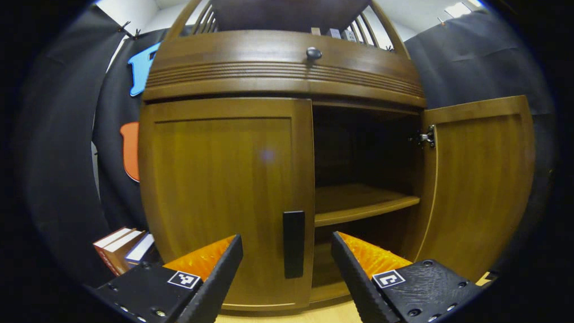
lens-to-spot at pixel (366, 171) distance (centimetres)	58.4
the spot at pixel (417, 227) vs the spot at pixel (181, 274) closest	spot at pixel (181, 274)
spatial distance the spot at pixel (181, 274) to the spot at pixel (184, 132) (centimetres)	21.2
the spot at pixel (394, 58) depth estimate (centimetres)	28.8
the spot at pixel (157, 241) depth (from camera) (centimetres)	22.2
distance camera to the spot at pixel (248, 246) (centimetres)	25.0
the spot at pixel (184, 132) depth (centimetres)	22.3
